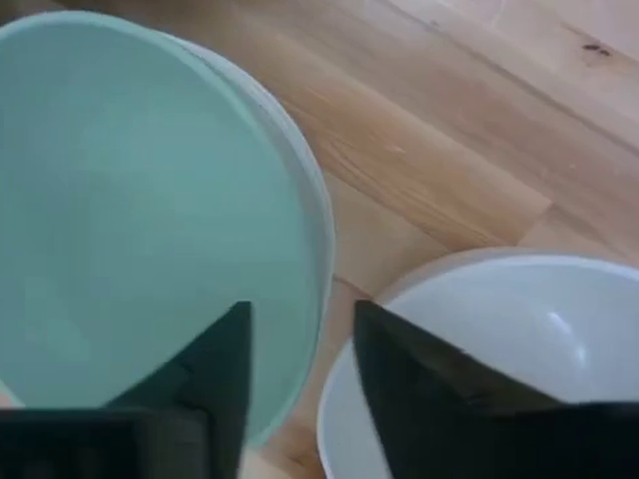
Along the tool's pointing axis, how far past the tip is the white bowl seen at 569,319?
0.076 m.
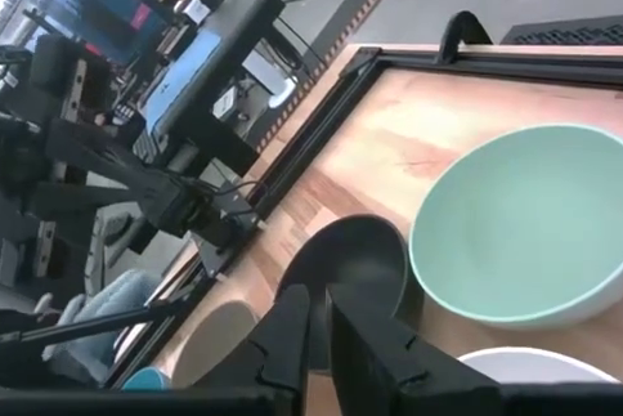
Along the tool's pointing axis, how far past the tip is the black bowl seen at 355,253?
0.285 m.
